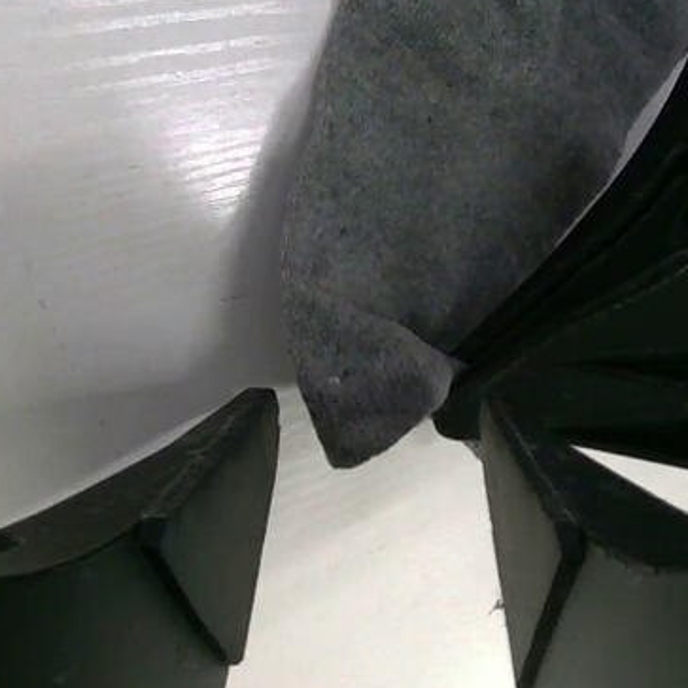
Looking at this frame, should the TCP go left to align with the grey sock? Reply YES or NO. NO
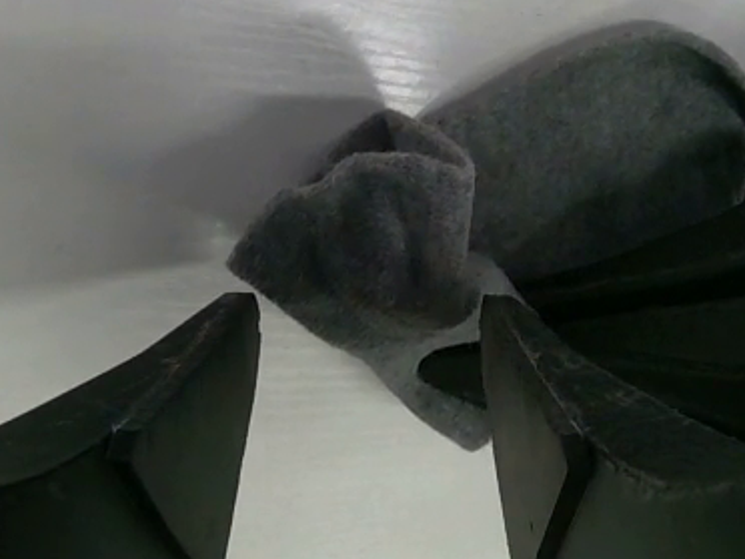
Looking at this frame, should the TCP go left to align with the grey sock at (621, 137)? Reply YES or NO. NO
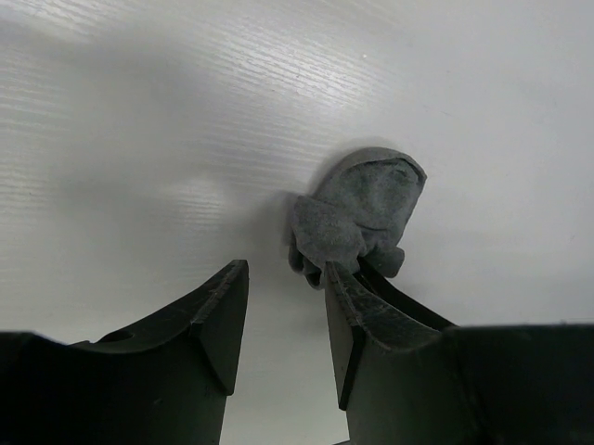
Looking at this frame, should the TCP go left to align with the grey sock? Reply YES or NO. NO
